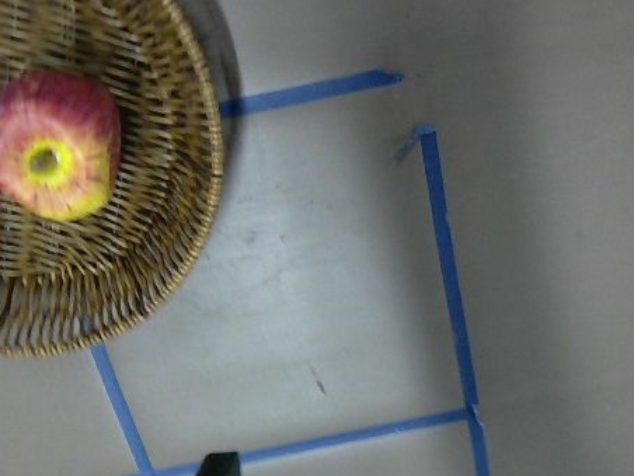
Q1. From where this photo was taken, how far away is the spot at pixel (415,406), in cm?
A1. 44.5

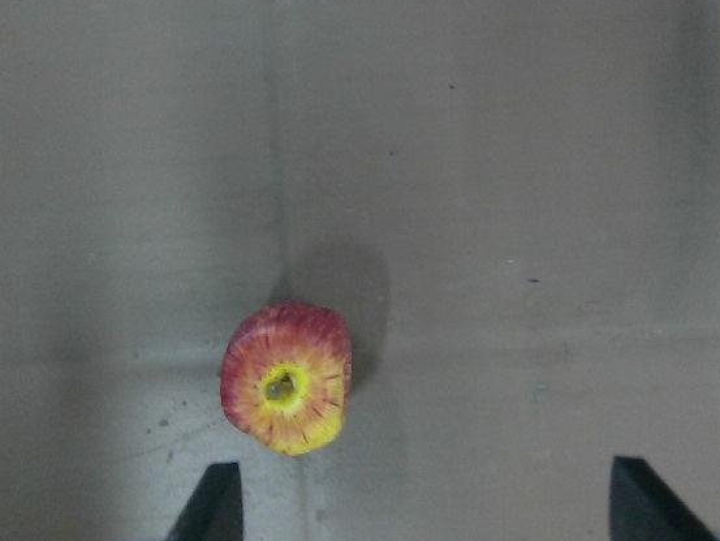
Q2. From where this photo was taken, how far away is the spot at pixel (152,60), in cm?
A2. 33.0

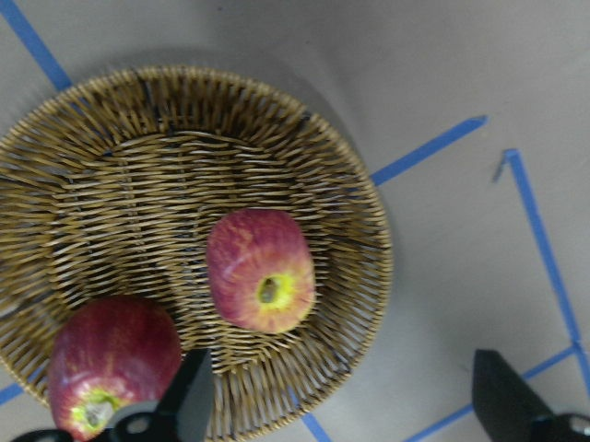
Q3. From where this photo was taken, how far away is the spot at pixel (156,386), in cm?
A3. 23.7

